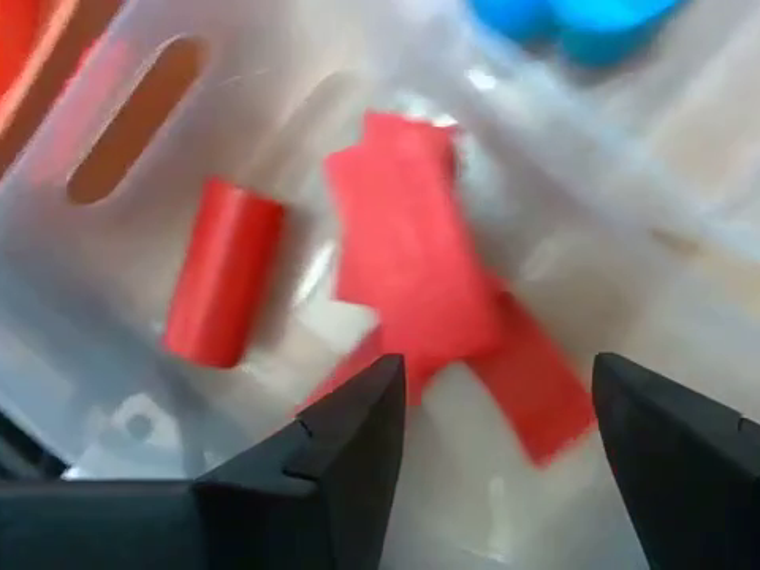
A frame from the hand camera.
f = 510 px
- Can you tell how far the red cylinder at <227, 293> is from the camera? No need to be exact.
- 19cm
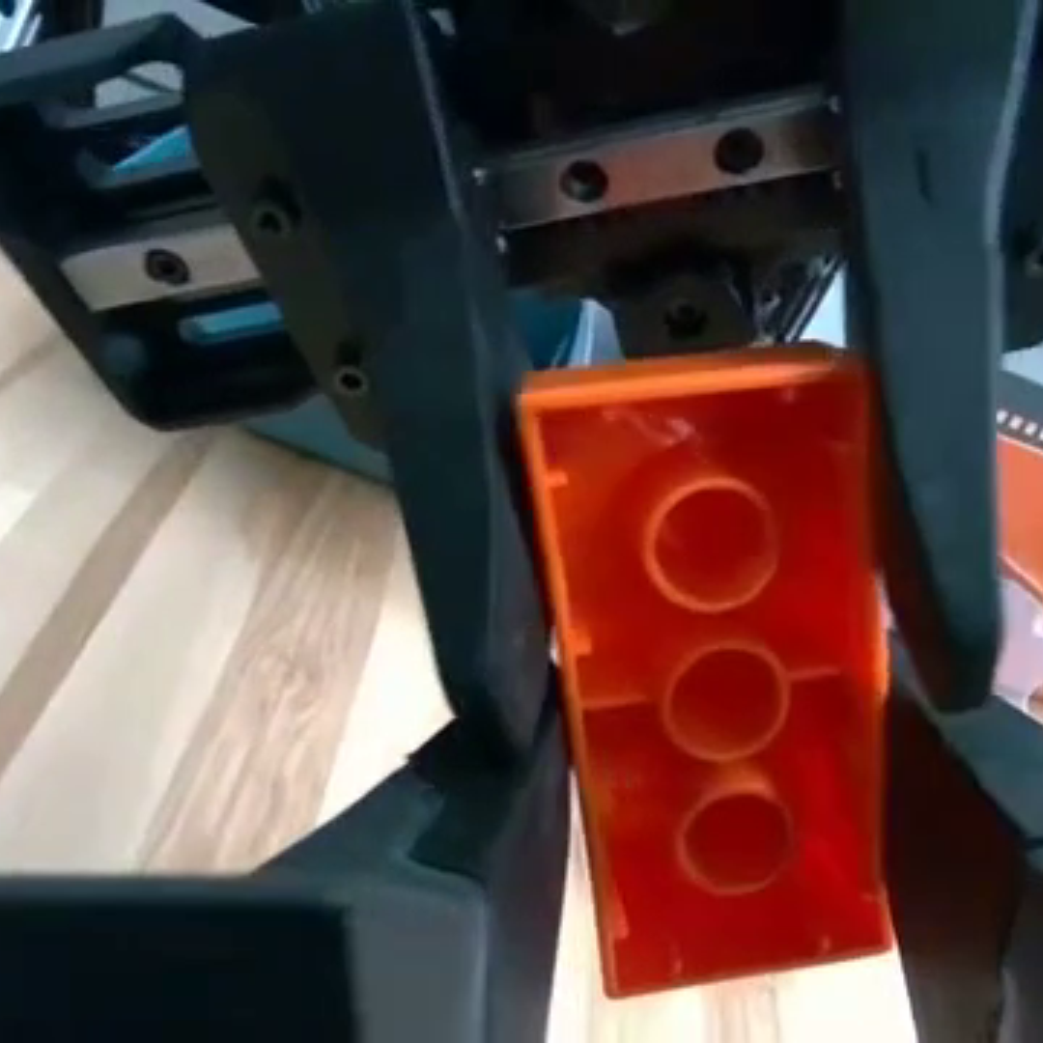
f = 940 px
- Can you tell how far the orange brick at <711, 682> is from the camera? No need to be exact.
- 9cm
